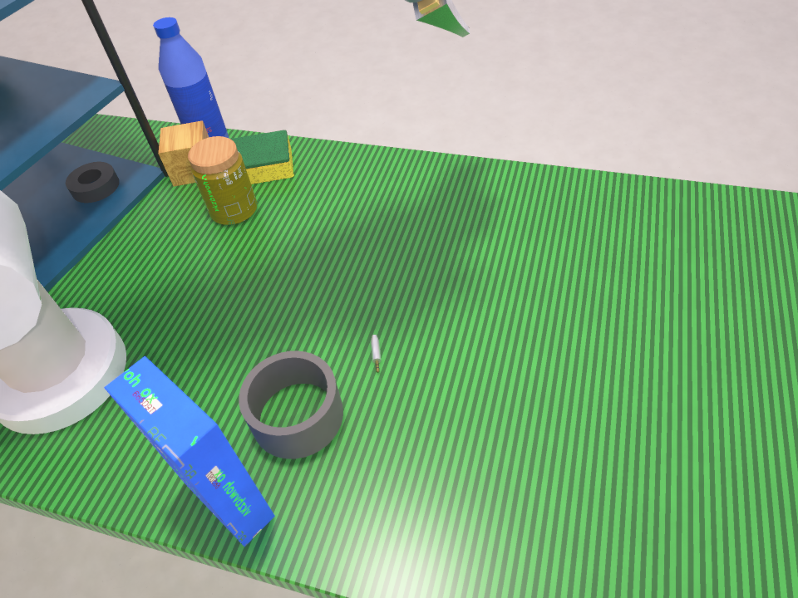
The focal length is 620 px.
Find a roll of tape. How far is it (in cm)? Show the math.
Position in the image: (95, 188)
Edge pixels: (71, 193), (114, 170)
Apparent span = sqrt((114 - 71)^2 + (193 - 170)^2) = 49 px
True span ≈ 6.4 cm
Depth = focal length * true span / apparent span = 620 * 6.4 / 49 = 81.0 cm
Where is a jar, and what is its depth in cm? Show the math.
Position in the image: (223, 180)
Edge pixels: (208, 138), (236, 223)
Apparent span = sqrt((236 - 208)^2 + (223 - 138)^2) = 89 px
True span ≈ 10.9 cm
Depth = focal length * true span / apparent span = 620 * 10.9 / 89 = 75.9 cm
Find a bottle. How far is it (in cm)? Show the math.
Position in the image: (187, 80)
Edge pixels: (166, 88), (207, 74)
Apparent span = sqrt((207 - 166)^2 + (88 - 74)^2) = 43 px
True span ≈ 5.7 cm
Depth = focal length * true span / apparent span = 620 * 5.7 / 43 = 82.2 cm
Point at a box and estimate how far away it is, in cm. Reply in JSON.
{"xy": [192, 448], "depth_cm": 41.6}
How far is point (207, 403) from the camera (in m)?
0.638
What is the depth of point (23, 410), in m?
0.608
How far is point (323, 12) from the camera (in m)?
2.818
